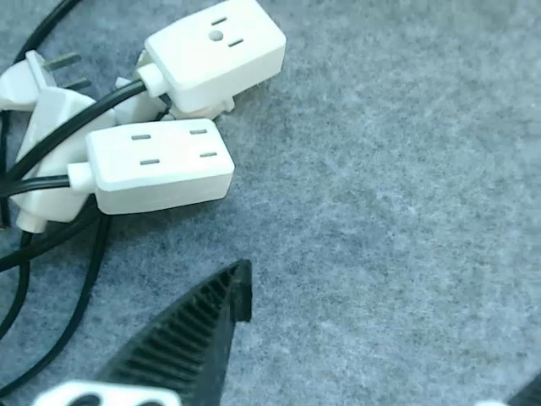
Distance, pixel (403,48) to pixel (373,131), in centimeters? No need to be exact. 4
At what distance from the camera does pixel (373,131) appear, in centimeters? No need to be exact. 17
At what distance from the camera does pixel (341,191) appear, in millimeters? 170
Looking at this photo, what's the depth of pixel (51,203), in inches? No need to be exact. 6
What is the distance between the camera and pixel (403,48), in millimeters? 182
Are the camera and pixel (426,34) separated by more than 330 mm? no
